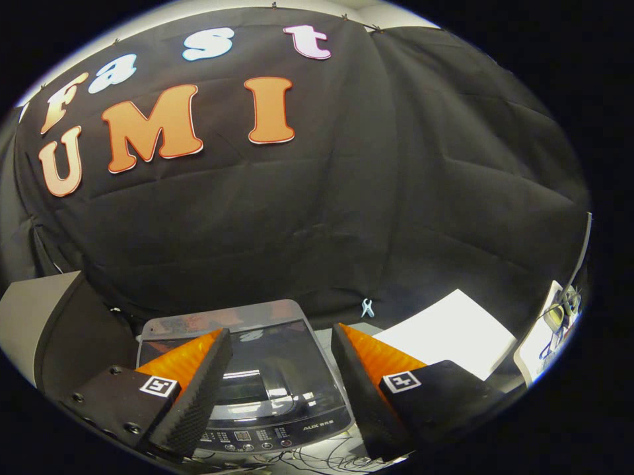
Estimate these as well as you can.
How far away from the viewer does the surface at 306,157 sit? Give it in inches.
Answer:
Close to 34 inches.
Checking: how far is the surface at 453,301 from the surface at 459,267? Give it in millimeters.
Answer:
It's about 527 millimeters.
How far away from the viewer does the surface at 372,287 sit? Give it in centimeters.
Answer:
Its depth is about 133 centimeters.
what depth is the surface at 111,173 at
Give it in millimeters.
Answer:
472 millimeters or so.
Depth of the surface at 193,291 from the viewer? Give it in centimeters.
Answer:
About 89 centimeters from the camera.
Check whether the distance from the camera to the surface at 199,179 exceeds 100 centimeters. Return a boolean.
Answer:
false
